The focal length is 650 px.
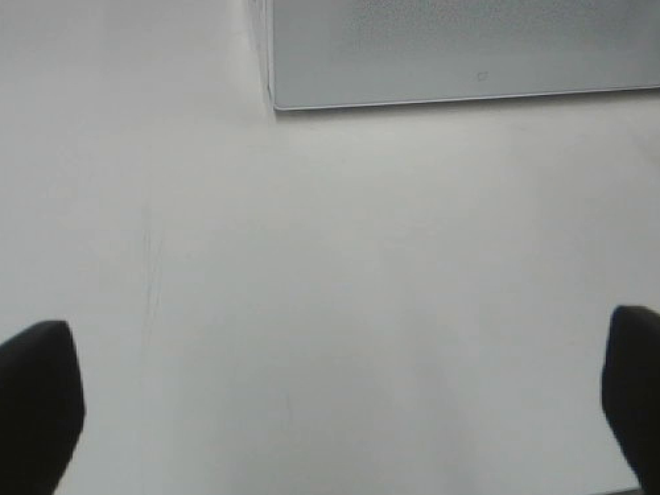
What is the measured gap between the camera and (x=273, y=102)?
19.55 inches

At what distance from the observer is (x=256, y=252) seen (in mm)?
437

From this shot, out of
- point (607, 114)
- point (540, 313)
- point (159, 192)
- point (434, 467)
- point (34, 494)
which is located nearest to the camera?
point (34, 494)

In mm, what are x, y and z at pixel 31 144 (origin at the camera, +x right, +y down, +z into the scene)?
(-223, -78, 494)

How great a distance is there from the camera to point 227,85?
541 mm

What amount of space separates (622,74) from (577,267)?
0.597 feet

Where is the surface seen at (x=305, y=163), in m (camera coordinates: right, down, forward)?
(-0.018, -0.064, 0.488)

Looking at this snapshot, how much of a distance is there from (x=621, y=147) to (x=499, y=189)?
11.4cm

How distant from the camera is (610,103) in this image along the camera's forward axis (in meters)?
0.535

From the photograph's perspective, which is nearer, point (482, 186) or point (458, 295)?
point (458, 295)

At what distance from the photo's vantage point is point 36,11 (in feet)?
1.962

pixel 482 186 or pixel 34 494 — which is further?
pixel 482 186

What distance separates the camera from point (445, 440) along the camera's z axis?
0.364 m

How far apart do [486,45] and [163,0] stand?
0.321m

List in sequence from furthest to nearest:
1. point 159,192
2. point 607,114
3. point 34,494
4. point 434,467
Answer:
point 607,114, point 159,192, point 434,467, point 34,494

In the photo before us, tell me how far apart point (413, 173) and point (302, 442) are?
212mm

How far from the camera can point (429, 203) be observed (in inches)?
18.15

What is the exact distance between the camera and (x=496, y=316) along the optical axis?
41.1 centimetres

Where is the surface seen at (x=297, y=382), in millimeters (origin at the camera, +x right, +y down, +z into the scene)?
(-18, 77, 383)

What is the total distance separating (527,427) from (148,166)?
0.312 metres

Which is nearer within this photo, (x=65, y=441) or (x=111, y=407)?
(x=65, y=441)

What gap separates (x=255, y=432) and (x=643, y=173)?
13.43 inches

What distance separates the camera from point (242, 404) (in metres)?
0.374
